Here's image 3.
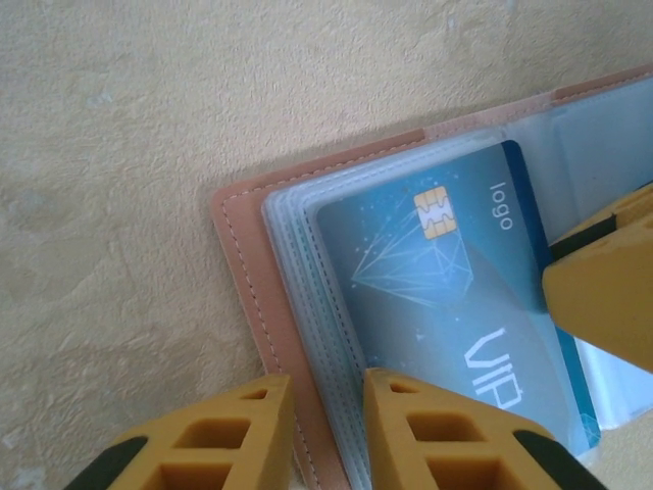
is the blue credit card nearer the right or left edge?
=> right
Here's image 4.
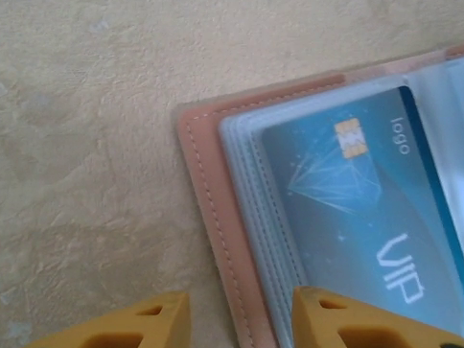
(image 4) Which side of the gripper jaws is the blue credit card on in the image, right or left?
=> right
